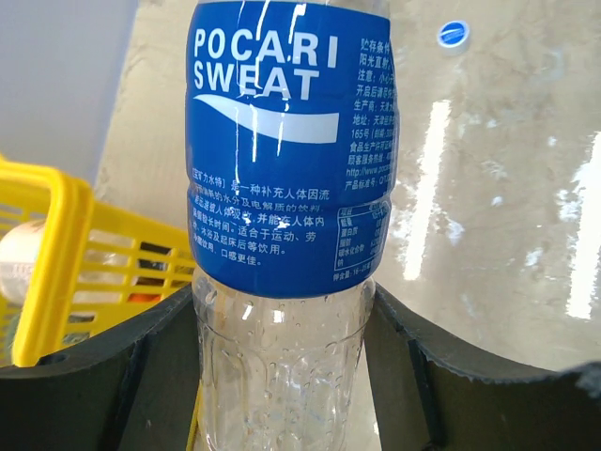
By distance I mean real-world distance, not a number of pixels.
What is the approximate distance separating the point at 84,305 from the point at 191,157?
23.0 cm

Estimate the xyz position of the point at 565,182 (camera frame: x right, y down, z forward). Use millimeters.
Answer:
(231, -41, 322)

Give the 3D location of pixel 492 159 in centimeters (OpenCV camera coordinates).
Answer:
(17.9, -6.7, 35.0)

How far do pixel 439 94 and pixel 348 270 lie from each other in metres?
0.344

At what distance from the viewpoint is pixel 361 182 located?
91 millimetres

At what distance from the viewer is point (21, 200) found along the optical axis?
0.441 metres

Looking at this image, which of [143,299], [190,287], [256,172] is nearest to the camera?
[256,172]

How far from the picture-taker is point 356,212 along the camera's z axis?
94 mm

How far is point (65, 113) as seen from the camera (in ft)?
1.822

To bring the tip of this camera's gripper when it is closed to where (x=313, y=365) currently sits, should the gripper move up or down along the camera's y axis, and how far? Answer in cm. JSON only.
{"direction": "down", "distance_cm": 1.7}

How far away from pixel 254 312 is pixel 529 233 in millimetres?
315

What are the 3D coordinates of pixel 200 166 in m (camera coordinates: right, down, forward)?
(-0.027, -0.015, 0.092)

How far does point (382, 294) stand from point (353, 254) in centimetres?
3.2

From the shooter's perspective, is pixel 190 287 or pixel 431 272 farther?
pixel 431 272

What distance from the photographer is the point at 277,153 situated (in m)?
0.082

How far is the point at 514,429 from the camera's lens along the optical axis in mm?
49

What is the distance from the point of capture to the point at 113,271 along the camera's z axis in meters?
0.289

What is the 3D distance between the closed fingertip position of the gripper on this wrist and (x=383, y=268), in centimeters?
24.9

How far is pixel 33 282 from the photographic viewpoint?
231mm

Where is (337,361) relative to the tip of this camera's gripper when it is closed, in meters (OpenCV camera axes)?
(0.018, 0.018, -0.032)

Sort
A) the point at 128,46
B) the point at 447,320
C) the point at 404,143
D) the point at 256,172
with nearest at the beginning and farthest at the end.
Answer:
the point at 256,172, the point at 447,320, the point at 404,143, the point at 128,46

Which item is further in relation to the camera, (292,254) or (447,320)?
(447,320)

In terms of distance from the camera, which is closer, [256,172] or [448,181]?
[256,172]

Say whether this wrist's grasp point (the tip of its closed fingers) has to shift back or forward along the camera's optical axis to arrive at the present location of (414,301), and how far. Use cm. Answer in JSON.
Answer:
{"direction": "forward", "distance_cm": 21.5}

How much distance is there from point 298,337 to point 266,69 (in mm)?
71

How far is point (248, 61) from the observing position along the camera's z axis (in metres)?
0.077

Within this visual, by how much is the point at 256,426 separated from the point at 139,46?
663mm
